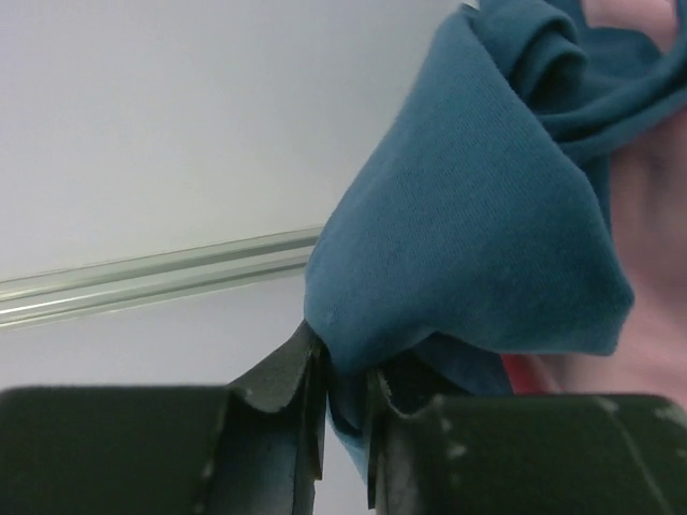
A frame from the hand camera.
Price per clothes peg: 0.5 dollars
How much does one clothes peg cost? 0.5 dollars
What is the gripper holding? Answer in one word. Cloth
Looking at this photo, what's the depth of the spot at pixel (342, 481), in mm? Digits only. 301
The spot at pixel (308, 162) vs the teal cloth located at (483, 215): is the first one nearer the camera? No.
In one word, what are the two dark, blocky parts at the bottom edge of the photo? Gripper
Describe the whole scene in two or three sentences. A dark two-fingered gripper pinches a piece of teal fabric, which bunches up above its fingertips. Pink material is visible on the right behind the fabric. The background is a plain pale surface crossed on the left by a shiny rail or trim strip.
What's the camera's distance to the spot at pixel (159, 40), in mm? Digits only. 217
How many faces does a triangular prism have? Five faces
